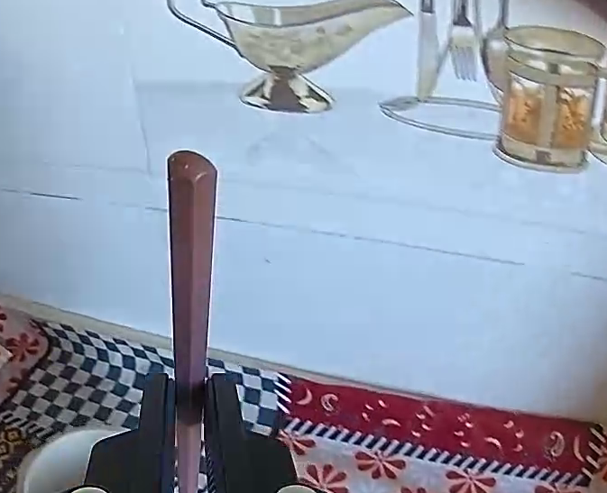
<question>Distance of the patterned cloth at (422, 471) from the lens? (in cm) Number only.</question>
<answer>39.9</answer>
<question>How far is the spot at (538, 184) from where the picture was taken? (in cm) Number only.</question>
<answer>29.4</answer>
<question>Along the optical axis, what's the offset from the brownish-pink chopstick at (192, 255) to the white cup at (57, 467)? (in cm) Number only.</question>
<answer>21.6</answer>
<question>Any idea how far the brownish-pink chopstick at (192, 255) is from the white cup at (57, 467)? (in cm) Number only.</question>
<answer>28.9</answer>
<question>Where along the depth axis is the spot at (301, 214), counting from the camera? (in cm) Number only.</question>
<answer>35.2</answer>
<question>Tell me the distance from the viewpoint to the spot at (180, 433). (in cm) Number only.</question>
<answer>12.0</answer>
